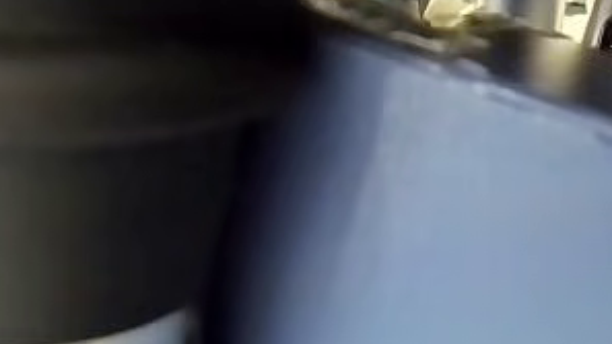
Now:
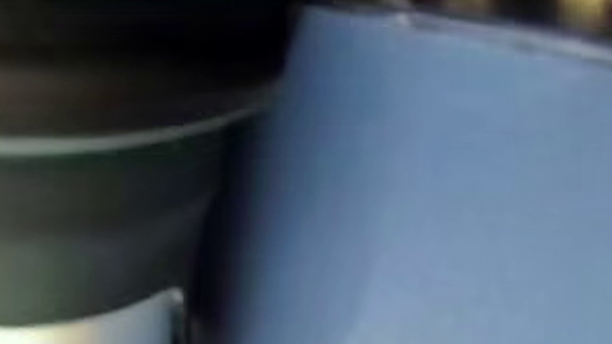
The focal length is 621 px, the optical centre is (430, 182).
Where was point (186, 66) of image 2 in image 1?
on the gripper
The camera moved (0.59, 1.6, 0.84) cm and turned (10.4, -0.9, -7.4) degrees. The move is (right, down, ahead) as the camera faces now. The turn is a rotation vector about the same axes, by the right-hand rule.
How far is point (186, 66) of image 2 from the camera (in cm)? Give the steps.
Same point in image 1: it moves with the camera, so can't triangulate
Estimated depth ≈ 5.9 cm
